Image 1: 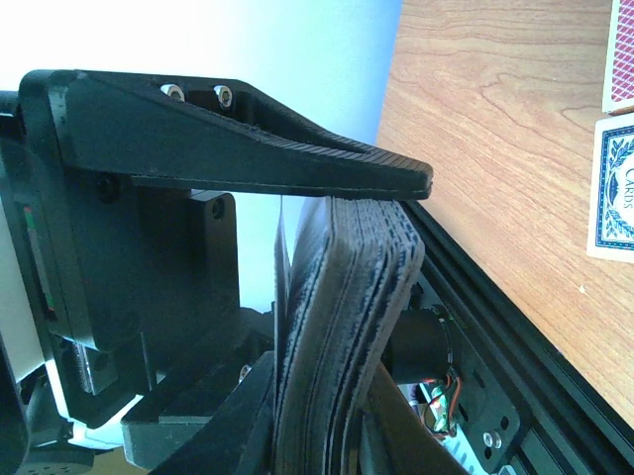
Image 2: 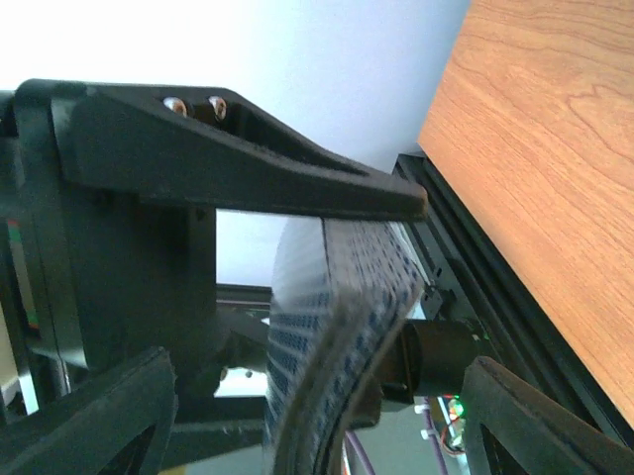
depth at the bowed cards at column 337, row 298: 5.4 cm
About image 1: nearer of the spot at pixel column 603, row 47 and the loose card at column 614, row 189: the loose card at column 614, row 189
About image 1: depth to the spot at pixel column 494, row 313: 29.6 cm
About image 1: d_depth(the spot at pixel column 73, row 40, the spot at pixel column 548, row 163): 19.9 cm
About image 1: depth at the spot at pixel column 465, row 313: 31.6 cm
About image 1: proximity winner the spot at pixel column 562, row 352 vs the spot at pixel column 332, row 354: the spot at pixel column 332, row 354
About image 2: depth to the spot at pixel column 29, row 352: 10.0 cm
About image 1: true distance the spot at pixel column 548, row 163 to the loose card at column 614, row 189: 6.6 cm
